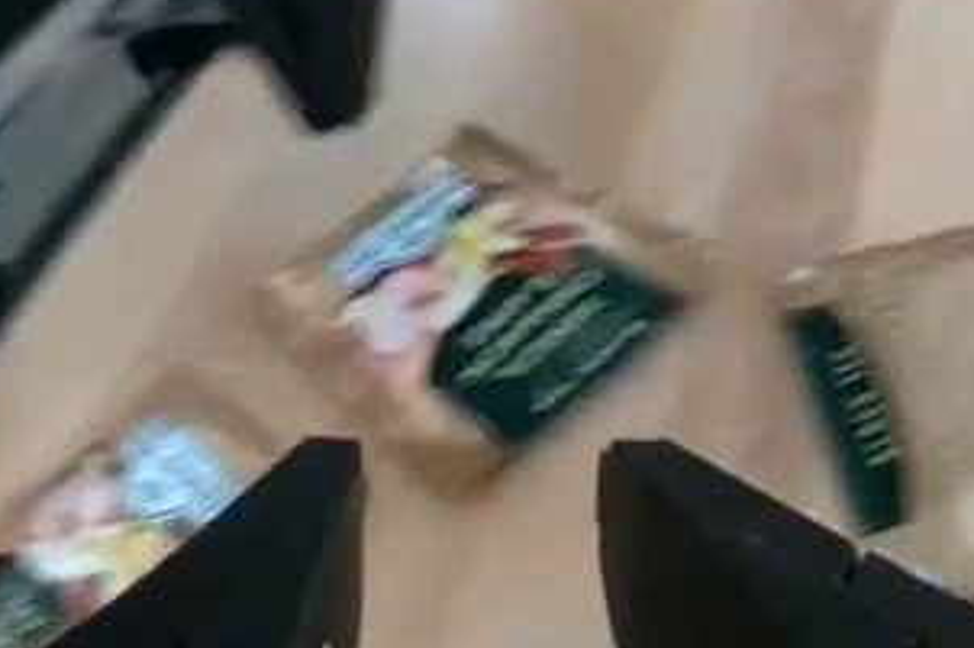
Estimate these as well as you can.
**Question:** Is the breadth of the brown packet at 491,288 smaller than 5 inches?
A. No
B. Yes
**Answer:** B

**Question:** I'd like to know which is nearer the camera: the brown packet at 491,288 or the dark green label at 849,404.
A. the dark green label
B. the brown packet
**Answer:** A

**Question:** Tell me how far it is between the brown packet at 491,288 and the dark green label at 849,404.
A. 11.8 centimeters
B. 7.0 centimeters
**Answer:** B

